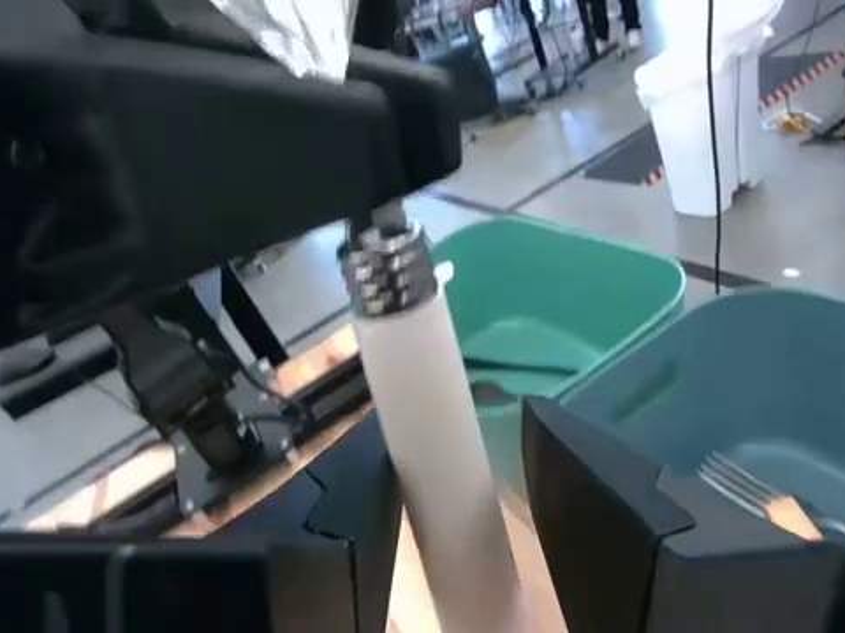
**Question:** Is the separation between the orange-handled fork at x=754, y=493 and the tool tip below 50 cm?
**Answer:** Yep.

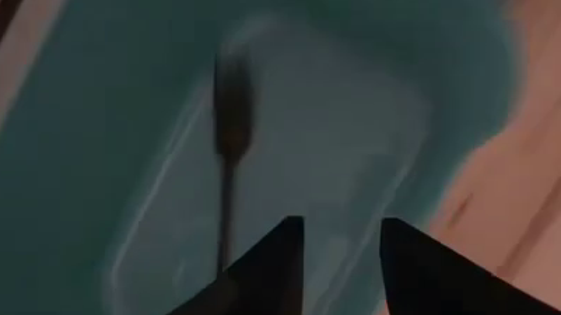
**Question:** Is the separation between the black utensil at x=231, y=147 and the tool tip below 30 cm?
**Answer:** Yep.

